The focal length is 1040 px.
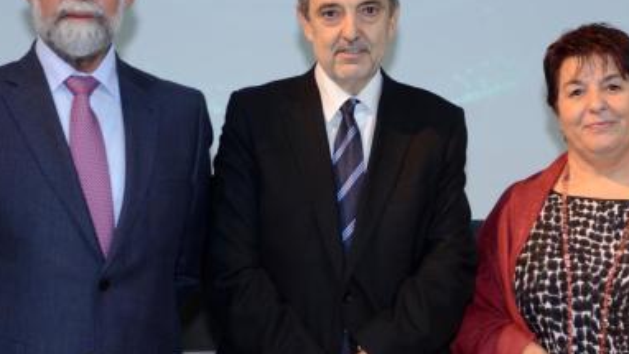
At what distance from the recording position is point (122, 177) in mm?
2051

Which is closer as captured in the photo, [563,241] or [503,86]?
[563,241]

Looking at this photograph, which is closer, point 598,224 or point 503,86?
point 598,224

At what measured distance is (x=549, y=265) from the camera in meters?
2.13

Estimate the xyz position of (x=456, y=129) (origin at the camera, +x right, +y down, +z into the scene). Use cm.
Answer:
(31, -10, 224)

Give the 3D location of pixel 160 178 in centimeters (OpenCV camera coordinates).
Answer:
(-30, 0, 206)

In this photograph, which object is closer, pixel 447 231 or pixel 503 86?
pixel 447 231

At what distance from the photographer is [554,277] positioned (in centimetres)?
212

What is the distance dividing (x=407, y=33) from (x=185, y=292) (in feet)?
4.26

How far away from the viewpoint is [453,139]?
2223mm

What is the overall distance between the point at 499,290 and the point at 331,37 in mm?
654

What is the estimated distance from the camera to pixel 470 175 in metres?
3.32

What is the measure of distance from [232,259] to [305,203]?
185mm

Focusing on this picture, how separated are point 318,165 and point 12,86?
0.62 m

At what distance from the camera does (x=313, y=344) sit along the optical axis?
206cm

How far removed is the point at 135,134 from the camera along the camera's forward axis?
2064 mm

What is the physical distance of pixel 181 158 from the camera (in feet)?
6.98

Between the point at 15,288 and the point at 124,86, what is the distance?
458 mm

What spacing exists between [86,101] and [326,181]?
50 cm

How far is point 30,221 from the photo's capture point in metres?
1.94

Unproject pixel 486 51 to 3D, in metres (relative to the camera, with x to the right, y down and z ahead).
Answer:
(0.54, -0.39, 3.26)
